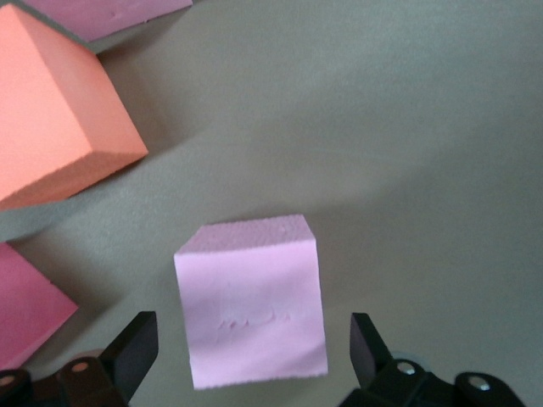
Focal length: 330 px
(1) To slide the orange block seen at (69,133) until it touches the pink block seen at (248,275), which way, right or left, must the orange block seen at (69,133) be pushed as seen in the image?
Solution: right
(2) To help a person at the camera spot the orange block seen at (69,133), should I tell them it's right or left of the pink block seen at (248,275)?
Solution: left
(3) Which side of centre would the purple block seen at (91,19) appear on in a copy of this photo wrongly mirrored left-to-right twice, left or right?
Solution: left
